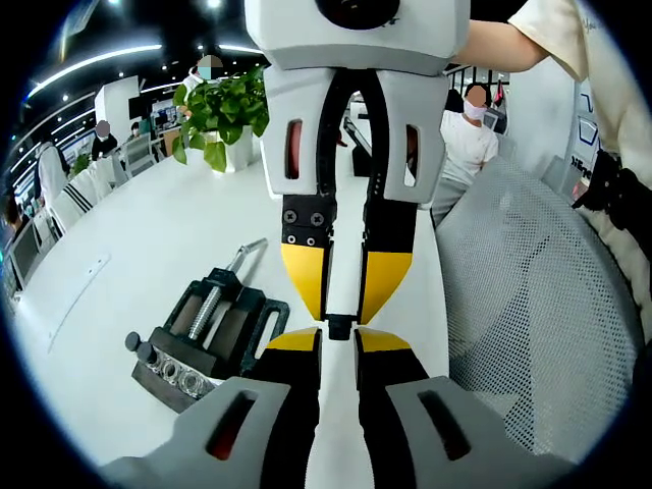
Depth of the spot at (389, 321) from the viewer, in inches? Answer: The depth is 8.0 in.
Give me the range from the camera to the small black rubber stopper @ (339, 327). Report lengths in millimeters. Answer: I'd estimate 111 mm.
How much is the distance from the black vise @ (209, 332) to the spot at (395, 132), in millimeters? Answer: Around 210 mm, point to point.
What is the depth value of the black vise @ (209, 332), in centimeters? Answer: Approximately 16.2 cm.
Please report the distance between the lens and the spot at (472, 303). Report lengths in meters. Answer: Roughly 0.204 m from the viewpoint.
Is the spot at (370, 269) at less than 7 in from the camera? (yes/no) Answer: yes
